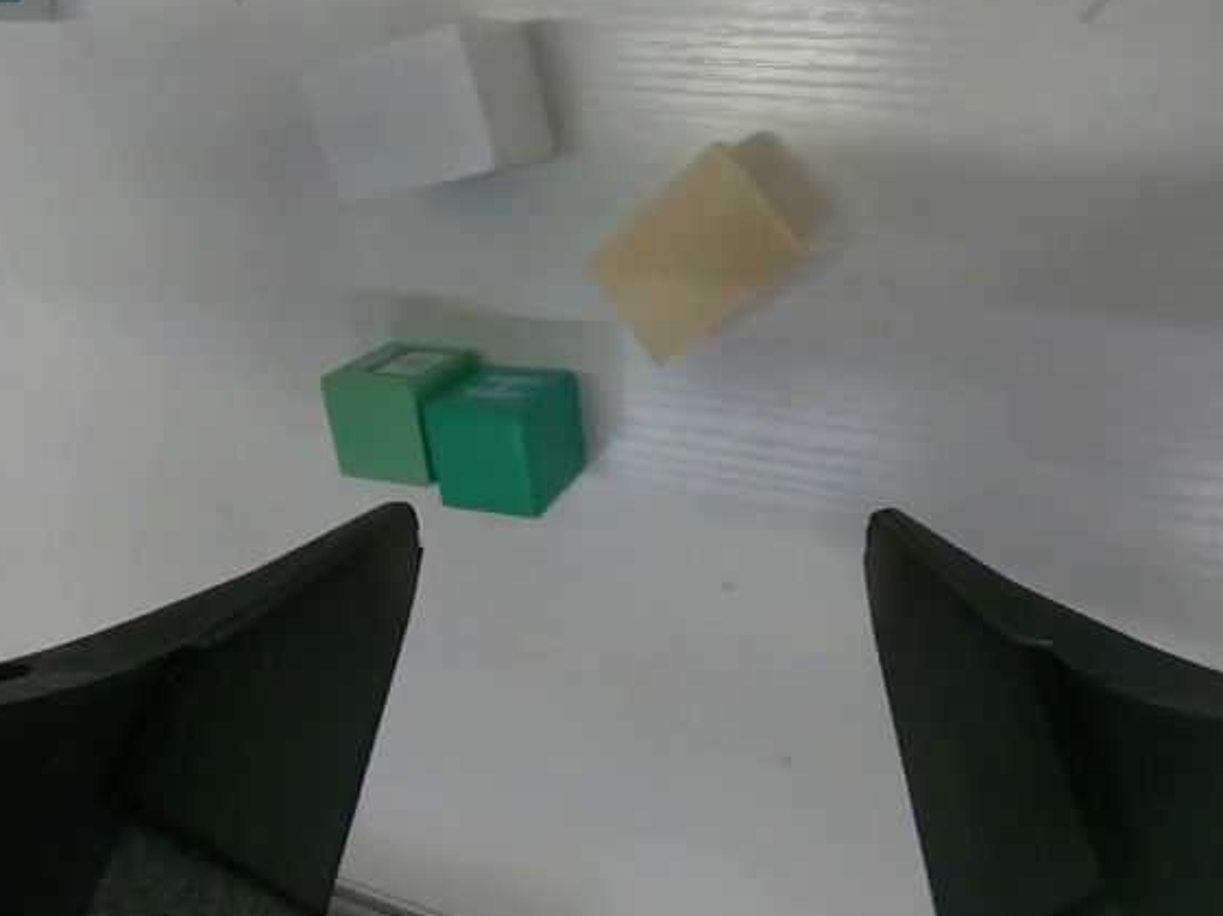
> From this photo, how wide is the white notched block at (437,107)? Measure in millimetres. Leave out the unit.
29
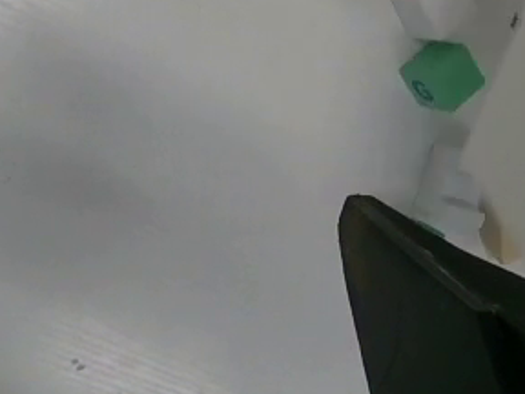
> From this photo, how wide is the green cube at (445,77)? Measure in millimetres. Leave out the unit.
37
